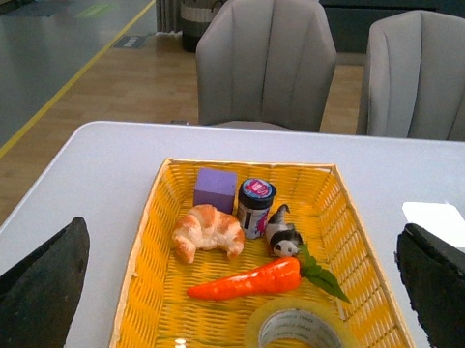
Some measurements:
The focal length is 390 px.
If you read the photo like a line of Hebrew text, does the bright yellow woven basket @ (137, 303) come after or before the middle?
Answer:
after
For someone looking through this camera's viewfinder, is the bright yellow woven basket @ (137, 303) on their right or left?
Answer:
left
